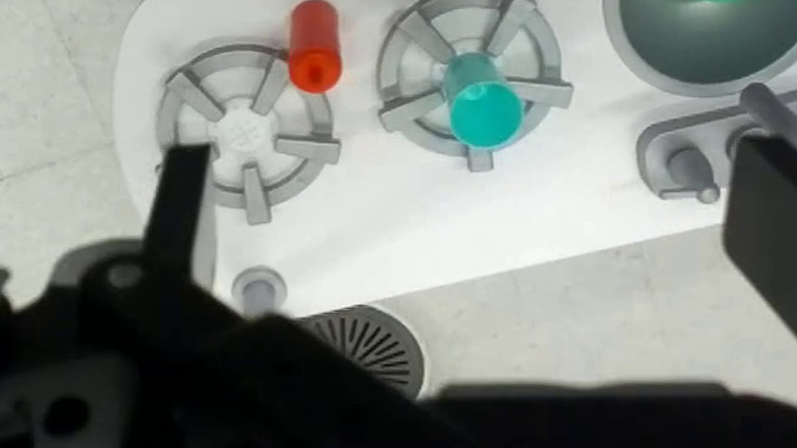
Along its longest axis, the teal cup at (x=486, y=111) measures 0.075 m.
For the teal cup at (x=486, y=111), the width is 0.046 m.
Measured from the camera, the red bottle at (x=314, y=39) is 0.646 m away.
